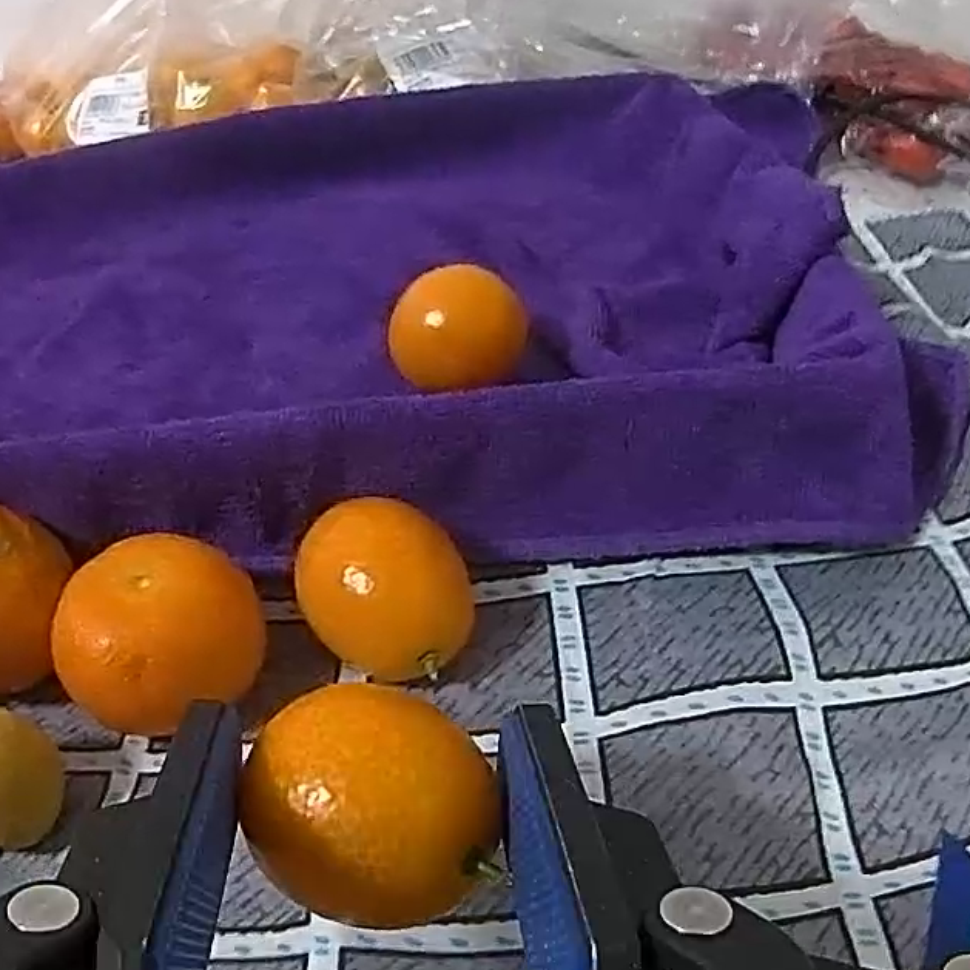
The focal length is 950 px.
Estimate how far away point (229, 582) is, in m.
0.174
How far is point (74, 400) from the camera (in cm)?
26.6
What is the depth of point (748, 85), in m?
0.328
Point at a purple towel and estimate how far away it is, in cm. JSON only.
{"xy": [141, 333], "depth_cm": 28.9}
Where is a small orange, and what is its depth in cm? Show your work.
Pixel: (159, 625)
Edge pixels: (59, 677), (251, 585)
Apparent size = √((251 - 59)² + (677 - 585)²) = 213 px
Real size ≈ 4.0 cm
Distance from the camera = focal length · real size / apparent size = 950 · 4.0 / 213 = 17.8 cm
